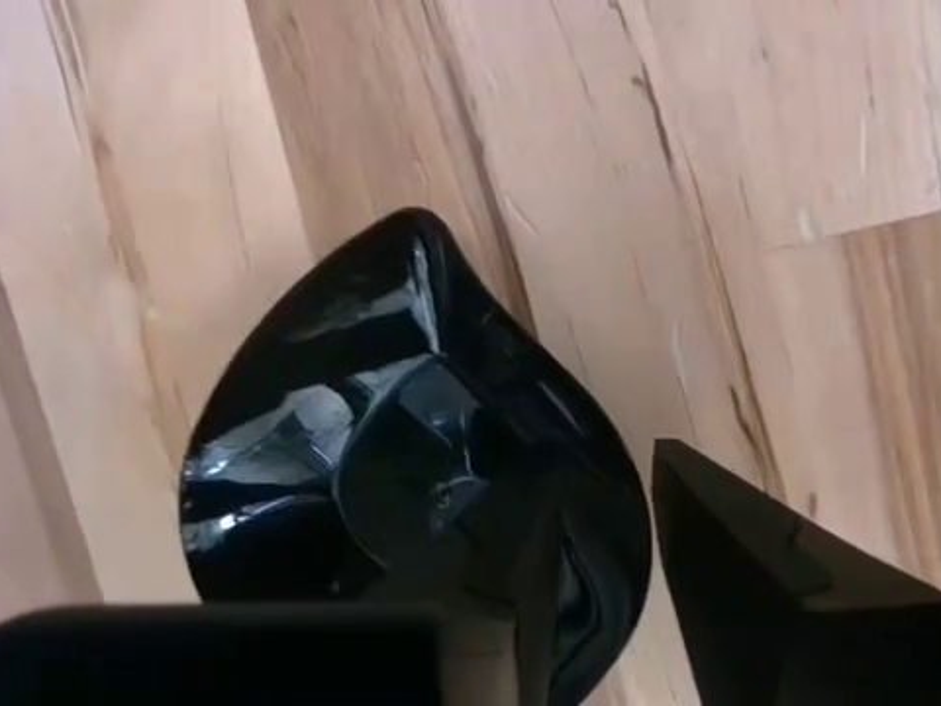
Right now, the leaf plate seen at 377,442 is 4.2 centimeters from the gripper tips.
